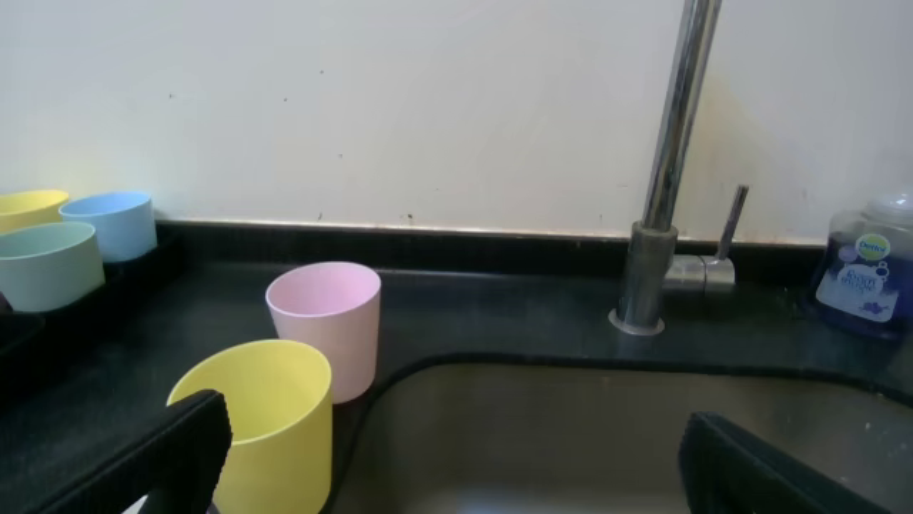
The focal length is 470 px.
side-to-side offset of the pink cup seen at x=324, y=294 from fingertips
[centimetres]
Left 10.4 cm
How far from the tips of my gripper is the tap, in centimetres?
35.2 cm
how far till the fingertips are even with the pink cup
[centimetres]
23.1 cm
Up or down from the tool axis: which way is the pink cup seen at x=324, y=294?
Down
